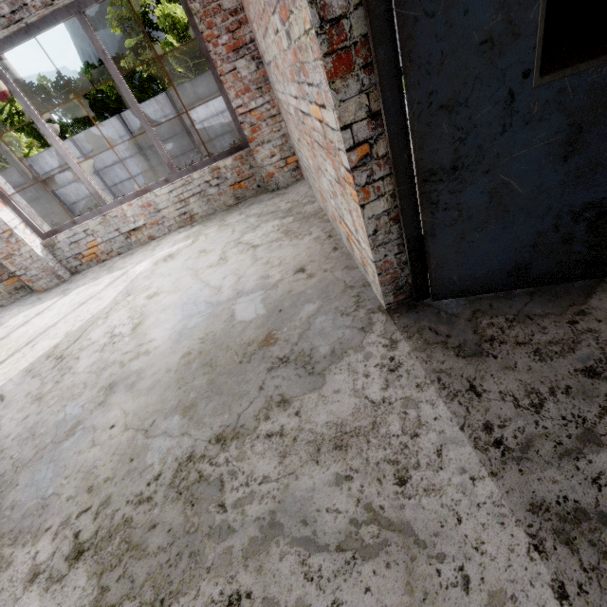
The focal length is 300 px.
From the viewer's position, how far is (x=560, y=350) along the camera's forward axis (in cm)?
148

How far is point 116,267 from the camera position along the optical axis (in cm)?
496

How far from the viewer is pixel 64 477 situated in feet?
6.56

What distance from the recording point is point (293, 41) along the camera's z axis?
1.64 m

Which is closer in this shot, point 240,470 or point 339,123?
point 339,123

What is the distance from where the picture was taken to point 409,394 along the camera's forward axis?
159 cm

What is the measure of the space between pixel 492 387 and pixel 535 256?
2.59ft

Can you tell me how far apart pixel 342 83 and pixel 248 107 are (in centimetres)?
363

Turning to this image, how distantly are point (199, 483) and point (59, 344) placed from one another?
3029 millimetres

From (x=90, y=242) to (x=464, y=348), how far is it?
591 centimetres

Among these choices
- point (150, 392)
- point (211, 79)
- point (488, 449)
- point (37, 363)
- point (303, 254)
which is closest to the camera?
point (488, 449)

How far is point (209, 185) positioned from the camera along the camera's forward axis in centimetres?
498

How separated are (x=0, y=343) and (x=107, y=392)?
123 inches

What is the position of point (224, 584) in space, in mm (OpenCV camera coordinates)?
(-328, 1164, 1256)

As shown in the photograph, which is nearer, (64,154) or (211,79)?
(64,154)

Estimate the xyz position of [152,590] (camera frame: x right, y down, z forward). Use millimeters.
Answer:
(-664, 1260, 1333)

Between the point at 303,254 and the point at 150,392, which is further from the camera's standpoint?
the point at 303,254

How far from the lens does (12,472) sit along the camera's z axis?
86.8 inches

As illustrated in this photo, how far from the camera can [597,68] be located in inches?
44.9

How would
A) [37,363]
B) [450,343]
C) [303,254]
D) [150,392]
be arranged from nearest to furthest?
[450,343]
[150,392]
[303,254]
[37,363]

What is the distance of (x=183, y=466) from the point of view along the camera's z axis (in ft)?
5.72

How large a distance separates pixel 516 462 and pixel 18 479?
3.06 meters

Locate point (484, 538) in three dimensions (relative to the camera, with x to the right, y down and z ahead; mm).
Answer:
(646, 840, 1086)
